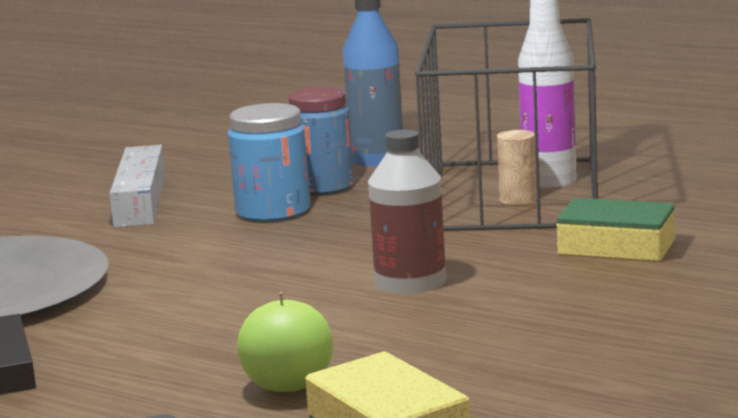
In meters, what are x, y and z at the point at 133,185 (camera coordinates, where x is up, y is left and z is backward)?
(0.025, 0.254, -1.735)

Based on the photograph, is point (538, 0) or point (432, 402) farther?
point (538, 0)

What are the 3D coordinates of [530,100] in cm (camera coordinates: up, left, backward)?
(11.8, -17.5, -174.9)

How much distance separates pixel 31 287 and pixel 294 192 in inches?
12.07

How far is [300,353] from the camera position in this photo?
1252 millimetres

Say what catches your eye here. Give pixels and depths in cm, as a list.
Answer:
- sponge [616,229]: 152.7 cm
- cylinder [517,167]: 170.7 cm

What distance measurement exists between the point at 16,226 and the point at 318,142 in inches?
13.46

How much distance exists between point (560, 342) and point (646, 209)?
10.06 inches

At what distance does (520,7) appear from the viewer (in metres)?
2.785

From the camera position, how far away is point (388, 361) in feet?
4.049

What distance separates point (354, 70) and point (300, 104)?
12.5 centimetres

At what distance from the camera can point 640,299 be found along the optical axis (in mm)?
1433

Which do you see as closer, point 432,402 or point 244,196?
point 432,402

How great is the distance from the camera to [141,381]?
132.6 cm

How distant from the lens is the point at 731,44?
7.869 ft

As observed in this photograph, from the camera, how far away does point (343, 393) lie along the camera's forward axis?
1.183 metres

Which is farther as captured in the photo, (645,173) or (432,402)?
(645,173)

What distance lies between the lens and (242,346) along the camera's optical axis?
1.268 m
